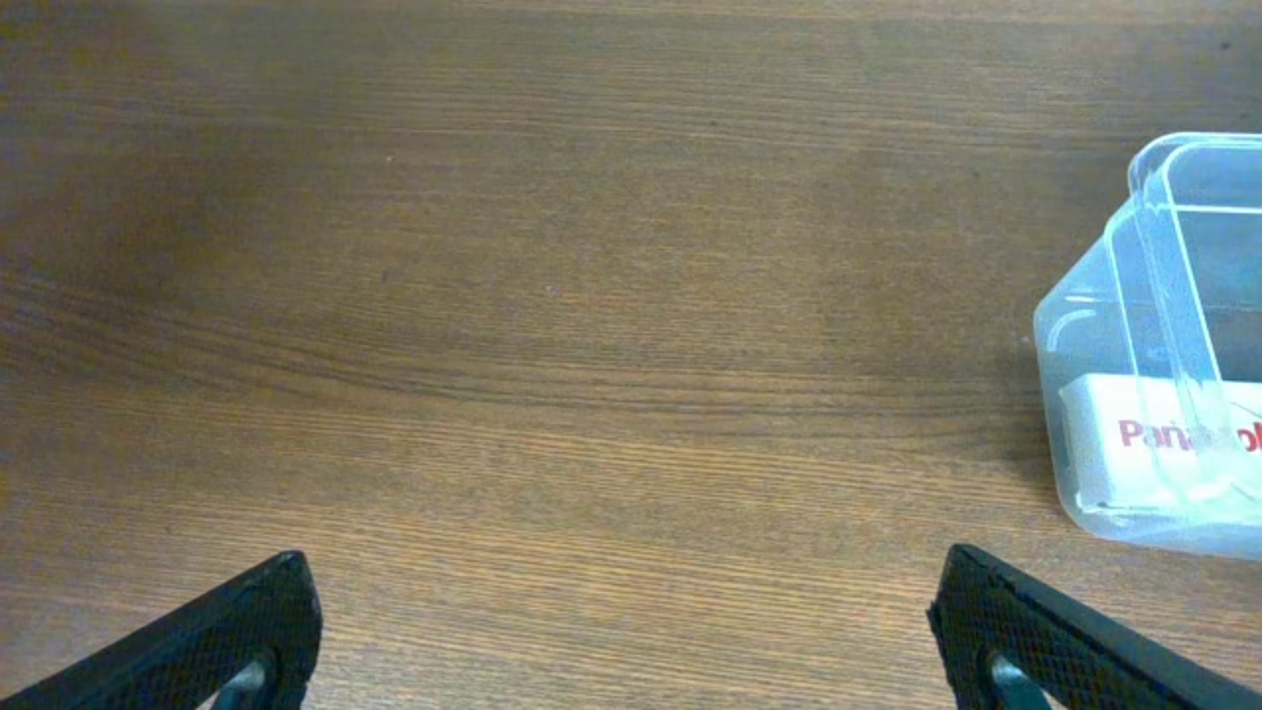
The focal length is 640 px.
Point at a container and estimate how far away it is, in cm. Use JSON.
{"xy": [1176, 373], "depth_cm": 20.0}
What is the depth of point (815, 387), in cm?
30.2
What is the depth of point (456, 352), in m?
0.323
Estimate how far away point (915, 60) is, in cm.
38.8
